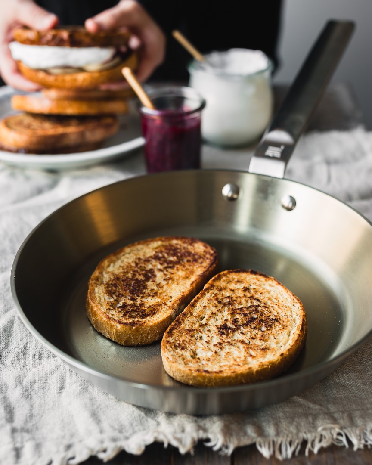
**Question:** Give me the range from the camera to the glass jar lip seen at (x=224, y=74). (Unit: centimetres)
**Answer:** 72.9cm, roughly.

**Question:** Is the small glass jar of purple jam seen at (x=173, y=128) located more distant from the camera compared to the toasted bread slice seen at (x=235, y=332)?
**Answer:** yes

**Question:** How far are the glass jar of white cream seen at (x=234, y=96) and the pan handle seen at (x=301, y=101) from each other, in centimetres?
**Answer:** Straight line: 8.5cm.

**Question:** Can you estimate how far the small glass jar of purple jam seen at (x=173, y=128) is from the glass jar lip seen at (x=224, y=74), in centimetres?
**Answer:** Just about 8.5cm.

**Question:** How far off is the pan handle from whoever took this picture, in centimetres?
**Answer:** The pan handle sits about 67.6cm away.

